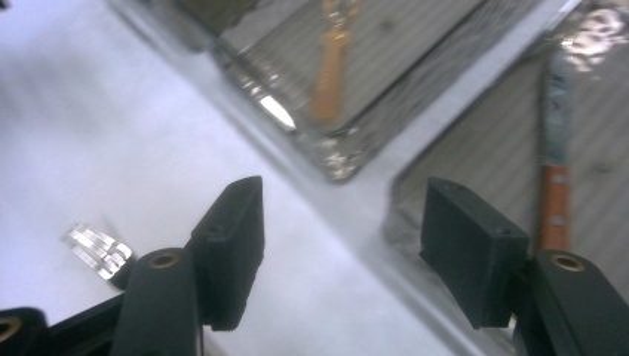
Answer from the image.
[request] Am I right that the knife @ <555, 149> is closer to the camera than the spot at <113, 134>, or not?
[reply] Yes.
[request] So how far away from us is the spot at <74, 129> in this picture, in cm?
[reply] 27.6 cm.
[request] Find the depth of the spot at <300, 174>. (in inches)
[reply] 9.2 in.
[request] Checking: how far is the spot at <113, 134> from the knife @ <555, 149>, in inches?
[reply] 13.2 in.
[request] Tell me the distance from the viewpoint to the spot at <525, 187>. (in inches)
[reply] 8.2 in.
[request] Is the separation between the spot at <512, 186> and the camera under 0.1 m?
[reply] No.
